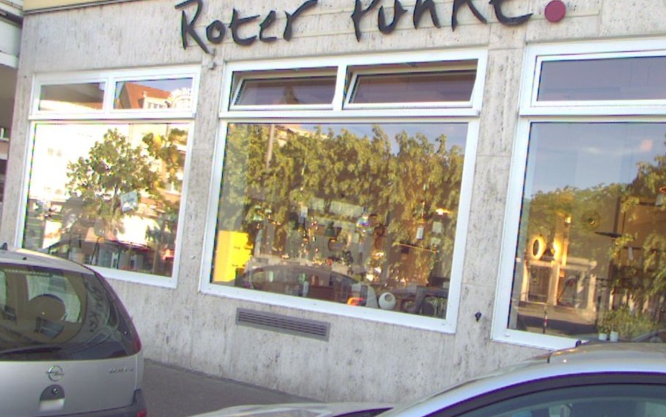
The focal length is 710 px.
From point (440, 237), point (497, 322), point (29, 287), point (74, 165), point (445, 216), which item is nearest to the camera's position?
point (29, 287)

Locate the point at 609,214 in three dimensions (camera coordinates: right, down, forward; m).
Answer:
(4.38, 0.10, 11.06)

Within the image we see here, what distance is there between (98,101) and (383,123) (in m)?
6.06

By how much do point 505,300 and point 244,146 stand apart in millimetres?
3911

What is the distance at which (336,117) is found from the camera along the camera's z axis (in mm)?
7476

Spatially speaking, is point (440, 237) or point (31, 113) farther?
point (440, 237)

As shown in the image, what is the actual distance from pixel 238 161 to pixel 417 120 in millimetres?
2575

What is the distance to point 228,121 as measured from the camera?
838 cm

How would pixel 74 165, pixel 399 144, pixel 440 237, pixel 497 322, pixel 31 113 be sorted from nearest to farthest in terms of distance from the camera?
pixel 497 322 < pixel 31 113 < pixel 74 165 < pixel 399 144 < pixel 440 237

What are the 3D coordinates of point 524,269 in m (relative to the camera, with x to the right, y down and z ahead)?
(1.82, 0.56, 6.64)

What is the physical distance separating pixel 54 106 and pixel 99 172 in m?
1.23

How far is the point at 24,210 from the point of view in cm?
1029

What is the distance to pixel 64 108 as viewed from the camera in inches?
429

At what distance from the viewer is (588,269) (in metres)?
11.1

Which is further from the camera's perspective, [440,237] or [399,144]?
[440,237]

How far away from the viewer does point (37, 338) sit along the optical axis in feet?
12.0

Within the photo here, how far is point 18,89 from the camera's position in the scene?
10.6 m

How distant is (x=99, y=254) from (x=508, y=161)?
5.63 metres

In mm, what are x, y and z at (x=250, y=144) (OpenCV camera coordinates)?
(-999, -731, 8865)

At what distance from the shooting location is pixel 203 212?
8382 mm

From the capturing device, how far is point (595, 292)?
36.1 feet

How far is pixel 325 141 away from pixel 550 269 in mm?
8349

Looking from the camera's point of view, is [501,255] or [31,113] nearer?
[501,255]
